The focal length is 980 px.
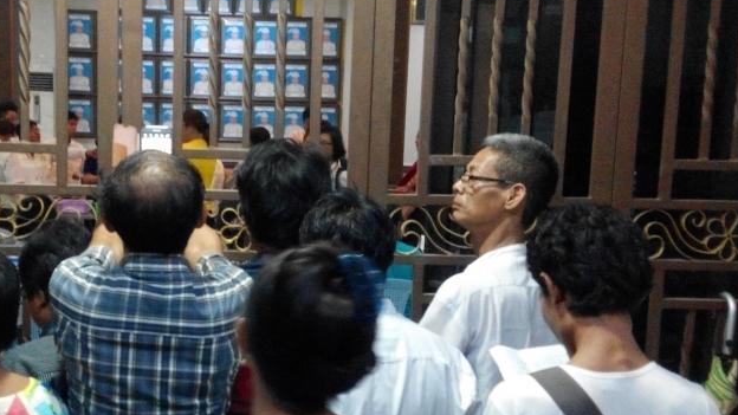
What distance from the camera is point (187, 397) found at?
1.70 meters

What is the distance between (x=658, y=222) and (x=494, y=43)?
69 centimetres

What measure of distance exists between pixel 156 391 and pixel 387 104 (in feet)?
4.12

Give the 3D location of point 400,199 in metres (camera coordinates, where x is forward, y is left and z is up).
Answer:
(2.70, -0.08, 0.02)

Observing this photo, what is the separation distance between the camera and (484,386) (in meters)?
2.13

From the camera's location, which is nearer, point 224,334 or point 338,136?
point 224,334

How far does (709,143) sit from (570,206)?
128 centimetres

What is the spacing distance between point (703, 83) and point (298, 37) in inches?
110

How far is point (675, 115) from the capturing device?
2797 mm

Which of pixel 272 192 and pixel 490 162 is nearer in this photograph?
pixel 272 192

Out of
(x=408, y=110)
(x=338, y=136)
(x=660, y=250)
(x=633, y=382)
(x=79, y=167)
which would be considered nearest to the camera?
(x=633, y=382)

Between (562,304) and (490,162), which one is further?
(490,162)

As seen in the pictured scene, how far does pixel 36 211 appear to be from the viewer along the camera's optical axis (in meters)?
2.57

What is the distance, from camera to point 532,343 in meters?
2.17

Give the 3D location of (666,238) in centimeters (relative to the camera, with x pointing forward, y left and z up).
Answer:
(288, -84, -9)

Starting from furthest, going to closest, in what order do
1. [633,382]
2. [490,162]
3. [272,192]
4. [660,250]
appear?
[660,250], [490,162], [272,192], [633,382]

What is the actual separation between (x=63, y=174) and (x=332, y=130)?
95.0 inches

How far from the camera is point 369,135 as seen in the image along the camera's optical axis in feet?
8.82

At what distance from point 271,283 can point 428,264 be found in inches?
65.2

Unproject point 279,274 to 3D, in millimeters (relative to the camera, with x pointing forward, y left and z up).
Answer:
(1100, 101, -76)

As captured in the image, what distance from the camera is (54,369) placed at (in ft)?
6.13

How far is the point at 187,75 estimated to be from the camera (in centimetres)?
621

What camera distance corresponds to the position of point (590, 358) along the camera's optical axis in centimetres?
160
